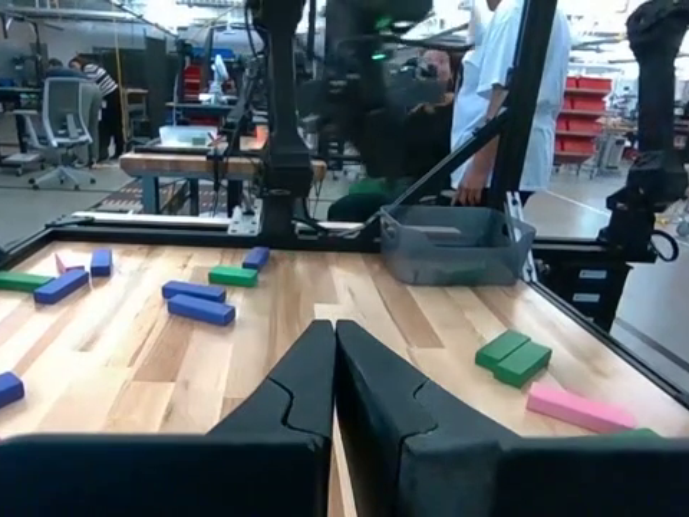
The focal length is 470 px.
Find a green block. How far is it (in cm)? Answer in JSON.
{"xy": [226, 275], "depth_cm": 62.2}
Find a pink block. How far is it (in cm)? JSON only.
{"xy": [570, 408], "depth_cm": 37.9}
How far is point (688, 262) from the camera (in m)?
3.610
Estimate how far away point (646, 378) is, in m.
0.448
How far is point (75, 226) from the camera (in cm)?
77.0
